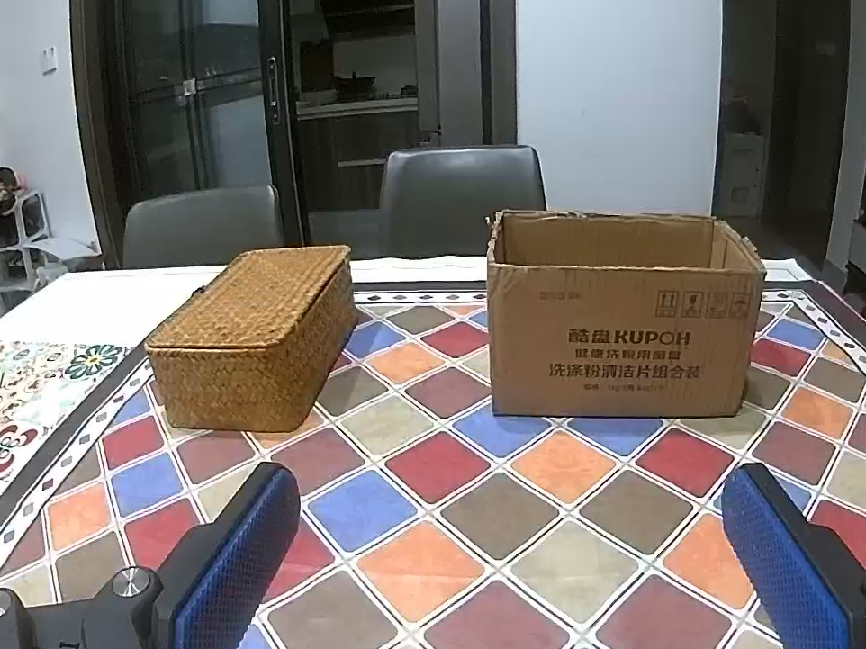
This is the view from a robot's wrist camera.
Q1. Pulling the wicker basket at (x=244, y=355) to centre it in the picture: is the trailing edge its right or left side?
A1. left

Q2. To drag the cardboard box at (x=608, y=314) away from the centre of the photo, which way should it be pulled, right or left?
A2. right

